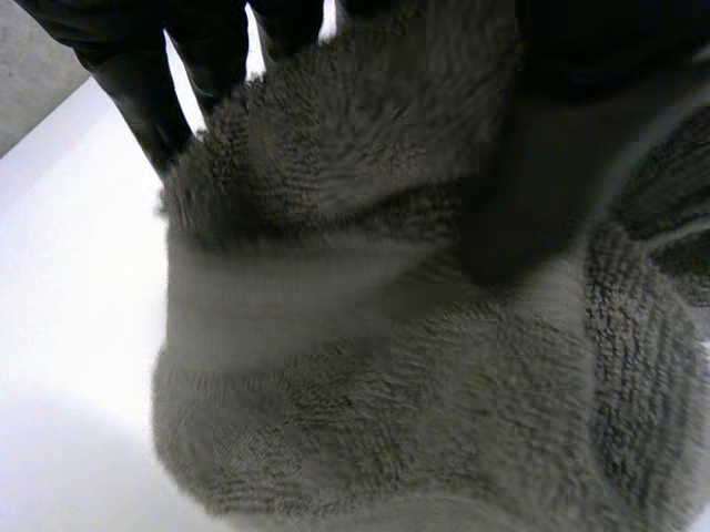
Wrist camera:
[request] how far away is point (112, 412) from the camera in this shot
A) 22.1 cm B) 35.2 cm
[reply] A
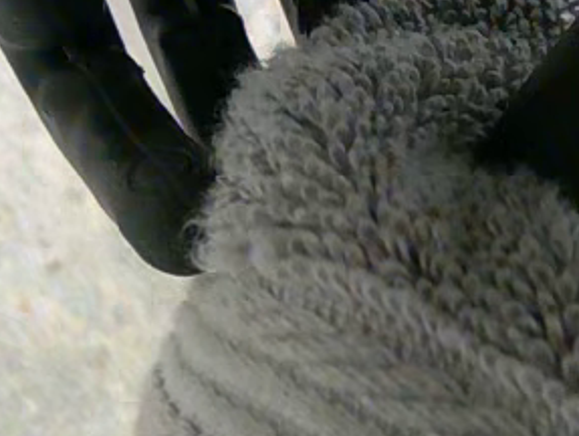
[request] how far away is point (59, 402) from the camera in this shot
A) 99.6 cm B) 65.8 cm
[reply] B
